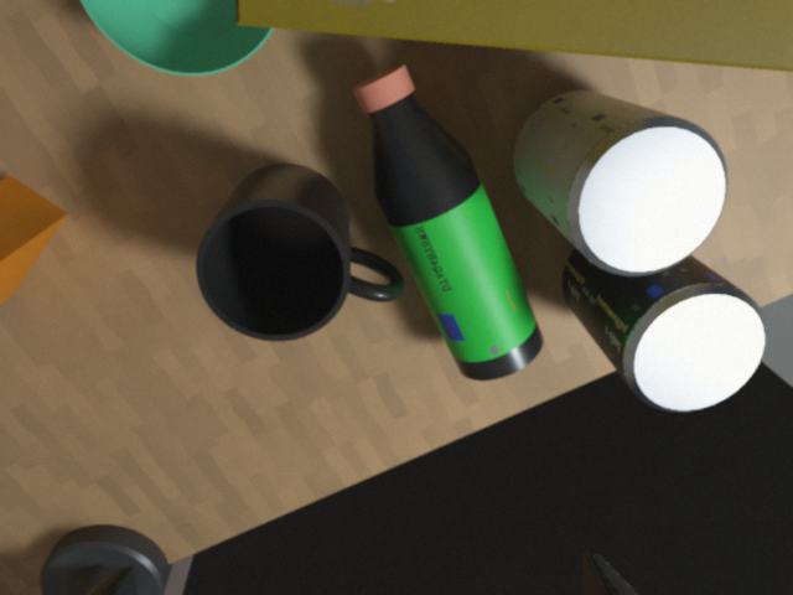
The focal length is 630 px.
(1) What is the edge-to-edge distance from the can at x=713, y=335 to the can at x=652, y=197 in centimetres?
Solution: 1.4
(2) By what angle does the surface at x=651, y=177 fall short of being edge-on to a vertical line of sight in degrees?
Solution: 90
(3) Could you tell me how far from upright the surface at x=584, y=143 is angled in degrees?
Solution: 0
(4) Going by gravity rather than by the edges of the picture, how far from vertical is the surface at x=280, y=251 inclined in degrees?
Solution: 90
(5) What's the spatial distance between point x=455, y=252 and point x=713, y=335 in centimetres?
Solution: 13.6
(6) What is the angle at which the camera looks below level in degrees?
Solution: 65
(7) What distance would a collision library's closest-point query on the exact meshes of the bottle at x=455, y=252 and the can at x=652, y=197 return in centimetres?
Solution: 2.2
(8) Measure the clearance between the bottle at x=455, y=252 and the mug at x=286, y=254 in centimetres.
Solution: 0.6
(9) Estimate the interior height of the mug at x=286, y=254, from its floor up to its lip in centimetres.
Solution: 8.0
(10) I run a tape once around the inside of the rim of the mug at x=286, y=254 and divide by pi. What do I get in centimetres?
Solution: 6.9
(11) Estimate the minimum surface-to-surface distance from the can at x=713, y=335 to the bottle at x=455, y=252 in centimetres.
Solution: 2.4
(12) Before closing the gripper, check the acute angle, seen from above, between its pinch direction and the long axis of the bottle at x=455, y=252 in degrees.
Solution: 67
